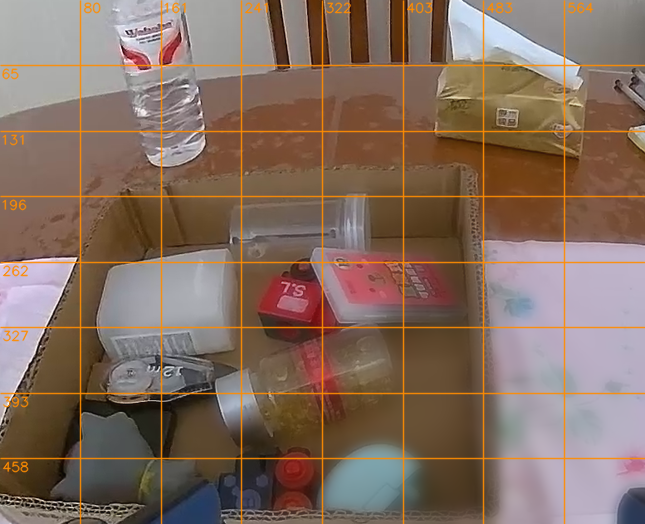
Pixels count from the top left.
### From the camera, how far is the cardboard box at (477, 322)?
Approximately 30.9 cm.

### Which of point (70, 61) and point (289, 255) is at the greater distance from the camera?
Point (70, 61).

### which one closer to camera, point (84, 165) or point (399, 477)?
Point (399, 477).

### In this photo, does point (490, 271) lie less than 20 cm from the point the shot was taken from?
Nope.

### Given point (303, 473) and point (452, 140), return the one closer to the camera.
Point (303, 473).

